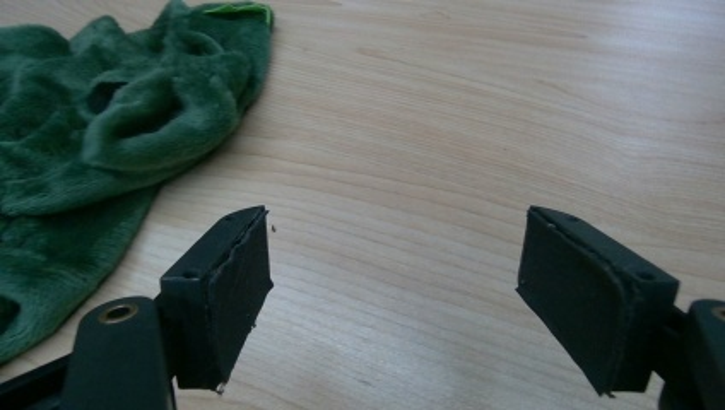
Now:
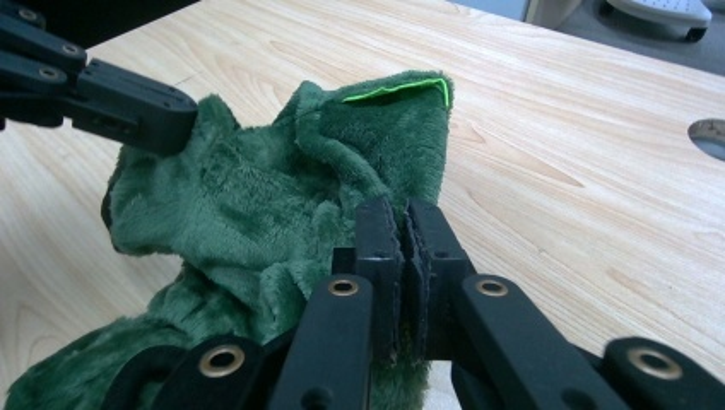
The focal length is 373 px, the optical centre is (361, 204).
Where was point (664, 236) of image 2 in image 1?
[399, 20]
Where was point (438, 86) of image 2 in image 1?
moved
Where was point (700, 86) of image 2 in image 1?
out of view
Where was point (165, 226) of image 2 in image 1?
out of view
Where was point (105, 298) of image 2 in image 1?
out of view
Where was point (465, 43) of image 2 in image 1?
out of view
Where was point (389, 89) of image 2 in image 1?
moved
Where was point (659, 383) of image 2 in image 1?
on the gripper
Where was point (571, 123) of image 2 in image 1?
out of view
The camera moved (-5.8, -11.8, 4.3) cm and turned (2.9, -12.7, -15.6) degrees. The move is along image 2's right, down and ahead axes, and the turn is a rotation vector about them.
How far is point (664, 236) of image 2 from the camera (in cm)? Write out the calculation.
In image 1: (399, 20)
Lens distortion: small
With the camera's turn undone = (399, 20) rotated by (-2.9, 12.7, 15.6) degrees = (532, 61)
Parallax in y = 61 - 236 = -175 px
Pixels from centre = 61 - 204 = -143 px
Depth = (focal length * move down - pixels from centre * move ahead) / parallax = (373 * (-11.8) - (-143) * 4.3) / (-175) = (-4401.4 - (-614.9)) / (-175) = -3786.5 / (-175) = 21.6 cm
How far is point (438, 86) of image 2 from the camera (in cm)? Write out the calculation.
In image 1: it moved, so can't triangulate
Depth: about 14.1 cm
